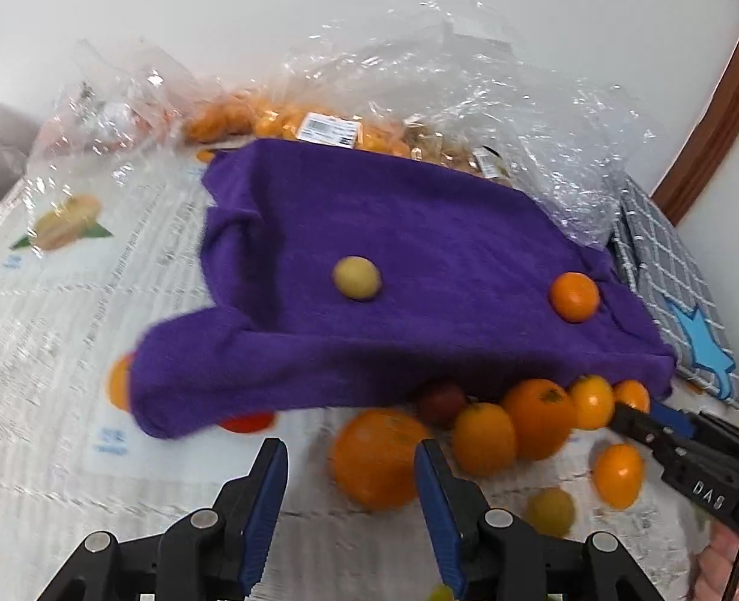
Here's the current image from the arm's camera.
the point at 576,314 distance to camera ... 252 mm
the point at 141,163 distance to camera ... 252 mm
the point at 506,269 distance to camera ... 284 mm
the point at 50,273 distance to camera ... 169 mm
